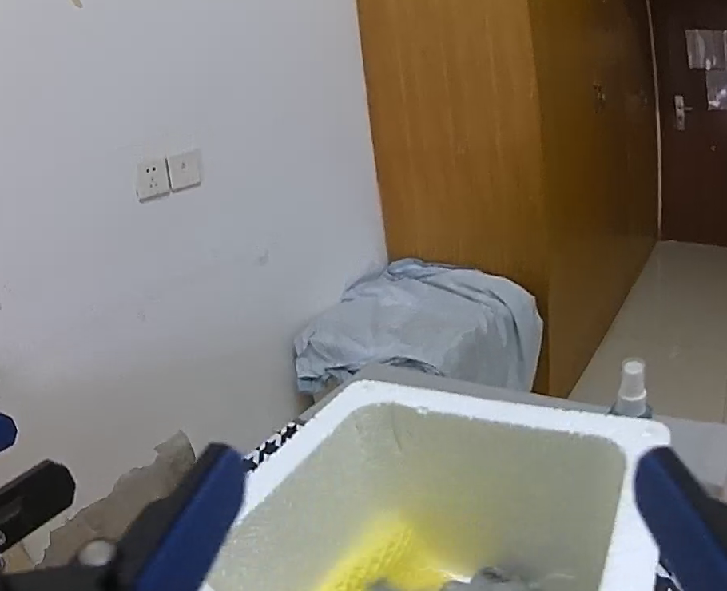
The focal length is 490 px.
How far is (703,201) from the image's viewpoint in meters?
2.932

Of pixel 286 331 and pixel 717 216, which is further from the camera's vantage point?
pixel 717 216

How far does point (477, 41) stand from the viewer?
1.243 meters

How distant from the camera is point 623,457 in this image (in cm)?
18.5

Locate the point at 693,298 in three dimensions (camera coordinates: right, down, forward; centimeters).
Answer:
(180.0, 0.4, 225.7)

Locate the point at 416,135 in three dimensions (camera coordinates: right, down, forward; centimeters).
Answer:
(15.8, -51.0, 149.5)

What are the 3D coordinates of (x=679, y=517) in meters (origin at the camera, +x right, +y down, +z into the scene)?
(0.061, 0.044, 0.074)

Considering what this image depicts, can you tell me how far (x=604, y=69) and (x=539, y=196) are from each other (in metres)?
0.943

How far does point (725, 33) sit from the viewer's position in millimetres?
2370

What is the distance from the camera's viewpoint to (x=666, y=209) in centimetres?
315.4

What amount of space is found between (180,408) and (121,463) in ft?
0.716

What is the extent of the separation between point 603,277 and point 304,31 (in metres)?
1.553

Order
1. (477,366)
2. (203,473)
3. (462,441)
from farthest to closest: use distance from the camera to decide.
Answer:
(477,366)
(462,441)
(203,473)

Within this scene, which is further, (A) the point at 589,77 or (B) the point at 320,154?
(A) the point at 589,77

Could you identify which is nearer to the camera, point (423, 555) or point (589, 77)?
point (423, 555)

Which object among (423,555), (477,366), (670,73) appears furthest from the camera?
(670,73)

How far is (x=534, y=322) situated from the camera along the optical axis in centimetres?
137.4

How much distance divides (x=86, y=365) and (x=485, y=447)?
1018mm

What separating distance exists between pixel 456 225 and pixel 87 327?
110.5 centimetres

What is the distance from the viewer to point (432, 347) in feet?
3.944

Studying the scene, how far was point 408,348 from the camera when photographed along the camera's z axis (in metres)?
1.217

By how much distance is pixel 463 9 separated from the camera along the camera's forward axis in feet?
4.031

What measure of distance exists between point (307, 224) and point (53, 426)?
899mm
